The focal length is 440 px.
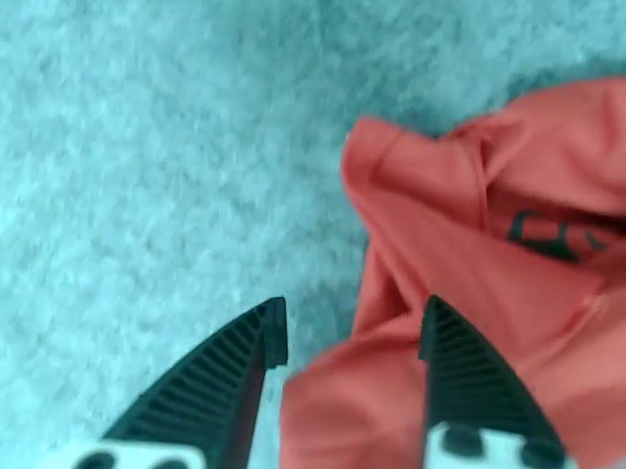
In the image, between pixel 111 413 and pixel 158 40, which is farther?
pixel 111 413

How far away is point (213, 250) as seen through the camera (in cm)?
20.5

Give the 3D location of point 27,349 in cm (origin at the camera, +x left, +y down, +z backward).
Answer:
(14.2, 5.7, -22.2)

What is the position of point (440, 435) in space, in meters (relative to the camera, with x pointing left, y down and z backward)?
(-0.022, 0.034, -0.076)

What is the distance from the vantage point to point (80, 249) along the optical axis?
20.7 centimetres

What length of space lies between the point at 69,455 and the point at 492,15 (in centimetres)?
19.4

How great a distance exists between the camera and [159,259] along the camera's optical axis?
20.7 cm

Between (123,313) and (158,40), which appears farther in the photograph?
(123,313)

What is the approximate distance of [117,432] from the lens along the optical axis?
80 mm

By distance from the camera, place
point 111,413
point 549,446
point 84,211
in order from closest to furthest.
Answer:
1. point 549,446
2. point 84,211
3. point 111,413

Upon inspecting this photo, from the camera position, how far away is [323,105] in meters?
0.185

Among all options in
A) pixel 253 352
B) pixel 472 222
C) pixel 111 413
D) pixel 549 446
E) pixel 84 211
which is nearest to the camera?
pixel 549 446

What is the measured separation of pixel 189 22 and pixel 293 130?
0.194ft

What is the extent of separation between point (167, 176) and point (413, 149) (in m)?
0.106

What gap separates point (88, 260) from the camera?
20.8cm

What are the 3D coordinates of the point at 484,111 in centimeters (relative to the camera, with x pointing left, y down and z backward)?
(-7.2, -5.1, -18.3)

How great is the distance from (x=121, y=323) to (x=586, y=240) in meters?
0.208

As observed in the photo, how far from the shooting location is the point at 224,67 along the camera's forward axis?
18.3cm

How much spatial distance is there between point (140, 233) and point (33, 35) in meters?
0.092

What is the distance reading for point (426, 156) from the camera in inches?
6.56

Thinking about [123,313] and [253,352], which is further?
[123,313]

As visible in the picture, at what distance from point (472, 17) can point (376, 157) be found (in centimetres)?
6.9

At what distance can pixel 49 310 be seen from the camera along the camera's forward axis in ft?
0.709
